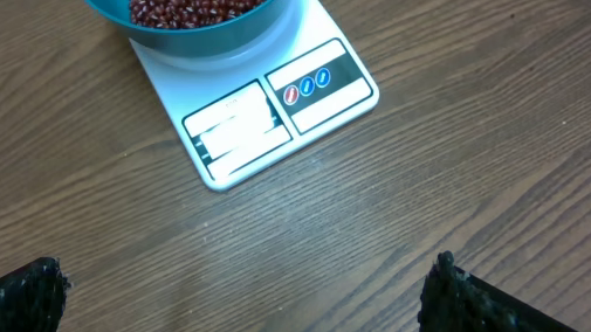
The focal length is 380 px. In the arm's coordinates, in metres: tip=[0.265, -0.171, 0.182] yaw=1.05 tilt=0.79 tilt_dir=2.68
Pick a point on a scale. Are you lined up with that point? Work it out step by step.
Scale: at (256, 98)
Spot straight below the gripper: (263, 277)
Error right in the picture ≈ -0.003 m
Error up in the picture ≈ 0.131 m
Picture right, in the arm's axes = (cos(yaw), sin(yaw)) = (cos(1.05), sin(1.05)) = (0.498, 0.867)
Picture up, in the arm's axes = (-sin(yaw), cos(yaw)) = (-0.867, 0.498)
Move = error right * picture right + error up * picture up = -0.003 * (0.498, 0.867) + 0.131 * (-0.867, 0.498) = (-0.115, 0.063) m
Goal = tip + move = (0.265, -0.171) + (-0.115, 0.063) = (0.150, -0.108) m
Distance to move = sqrt((-0.115)^2 + 0.063^2) = 0.131 m
Lined up (within 0.02 m)? 0.131 >= 0.02, so no
